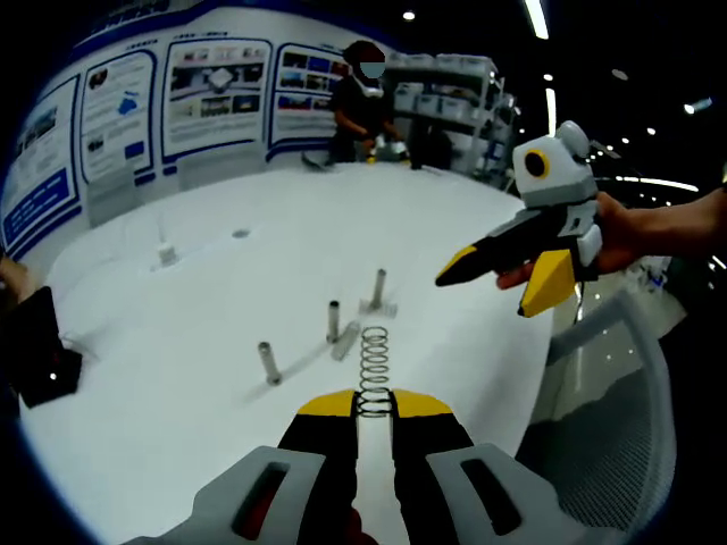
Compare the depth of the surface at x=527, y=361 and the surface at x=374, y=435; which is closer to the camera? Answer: the surface at x=374, y=435
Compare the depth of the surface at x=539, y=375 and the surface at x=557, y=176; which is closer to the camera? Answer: the surface at x=557, y=176
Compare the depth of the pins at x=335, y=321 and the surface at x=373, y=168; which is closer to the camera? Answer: the pins at x=335, y=321
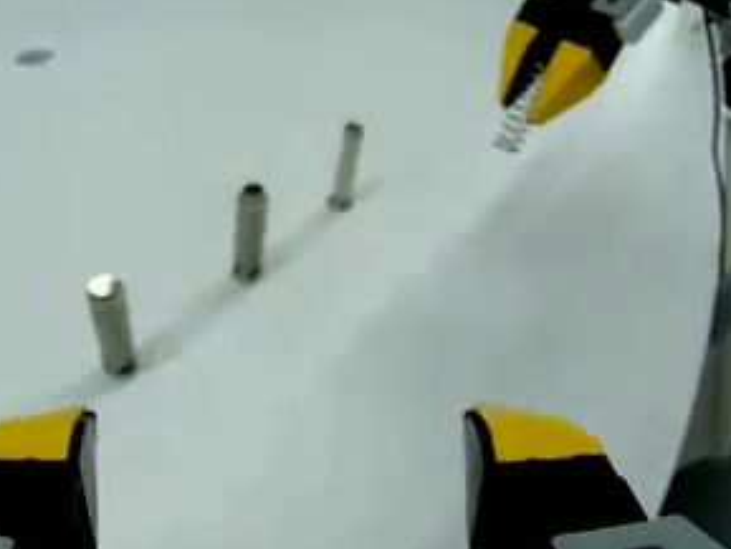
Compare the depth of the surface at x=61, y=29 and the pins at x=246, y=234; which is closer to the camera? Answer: the pins at x=246, y=234
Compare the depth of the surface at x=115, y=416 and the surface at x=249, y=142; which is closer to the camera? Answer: the surface at x=115, y=416
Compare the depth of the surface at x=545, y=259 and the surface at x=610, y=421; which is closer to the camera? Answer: the surface at x=610, y=421
